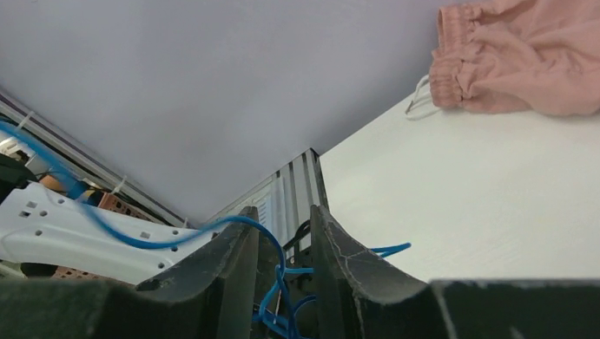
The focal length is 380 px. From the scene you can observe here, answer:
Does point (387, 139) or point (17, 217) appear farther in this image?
point (387, 139)

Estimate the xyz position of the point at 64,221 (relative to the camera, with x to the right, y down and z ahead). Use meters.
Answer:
(-0.207, 0.046, 0.321)

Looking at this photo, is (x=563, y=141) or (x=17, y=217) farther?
(x=563, y=141)

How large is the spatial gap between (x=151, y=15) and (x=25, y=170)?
0.276 metres

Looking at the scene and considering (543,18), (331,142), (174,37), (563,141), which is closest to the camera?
(563,141)

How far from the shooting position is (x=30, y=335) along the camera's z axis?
30 mm

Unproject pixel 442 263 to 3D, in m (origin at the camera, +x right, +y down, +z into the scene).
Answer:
(0.137, 0.091, 0.367)

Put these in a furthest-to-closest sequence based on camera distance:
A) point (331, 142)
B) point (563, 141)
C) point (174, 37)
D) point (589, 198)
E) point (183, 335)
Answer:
1. point (331, 142)
2. point (174, 37)
3. point (563, 141)
4. point (589, 198)
5. point (183, 335)

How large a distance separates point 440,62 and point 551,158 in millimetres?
165

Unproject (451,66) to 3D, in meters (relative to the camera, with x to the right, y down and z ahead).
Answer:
(0.176, -0.120, 0.441)

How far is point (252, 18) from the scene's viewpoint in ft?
1.712

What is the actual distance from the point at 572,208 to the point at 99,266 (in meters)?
0.407

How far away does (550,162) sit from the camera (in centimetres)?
35.7

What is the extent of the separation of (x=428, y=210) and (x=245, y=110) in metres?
0.330

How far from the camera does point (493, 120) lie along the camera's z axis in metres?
0.431

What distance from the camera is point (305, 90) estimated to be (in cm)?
59.4

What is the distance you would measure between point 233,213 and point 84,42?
1.207ft

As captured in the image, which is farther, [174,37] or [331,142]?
[331,142]

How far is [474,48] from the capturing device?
1.446ft

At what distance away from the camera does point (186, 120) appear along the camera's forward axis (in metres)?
0.608

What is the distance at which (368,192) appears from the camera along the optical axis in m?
0.495

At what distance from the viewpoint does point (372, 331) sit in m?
0.050

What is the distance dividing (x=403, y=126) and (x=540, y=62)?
7.22 inches
